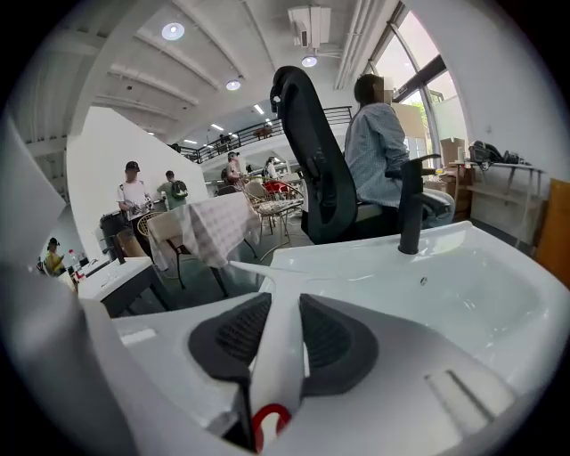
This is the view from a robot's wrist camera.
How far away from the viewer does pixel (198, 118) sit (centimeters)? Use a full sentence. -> Along the camera's viewing axis, pixel (198, 118) is 433.4 cm out.
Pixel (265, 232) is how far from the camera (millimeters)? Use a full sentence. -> The camera sees pixel (265, 232) at a depth of 2032 mm.
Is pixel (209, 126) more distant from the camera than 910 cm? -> No.
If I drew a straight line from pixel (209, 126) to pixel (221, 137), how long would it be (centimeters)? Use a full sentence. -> As the crow flies, pixel (209, 126) to pixel (221, 137) is 75.9 cm.
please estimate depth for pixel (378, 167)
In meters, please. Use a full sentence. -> From where the picture was taken, pixel (378, 167) is about 0.498 m away.
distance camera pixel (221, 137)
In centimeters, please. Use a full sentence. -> Relative to the camera, pixel (221, 137) sits at a depth of 535.1 cm.
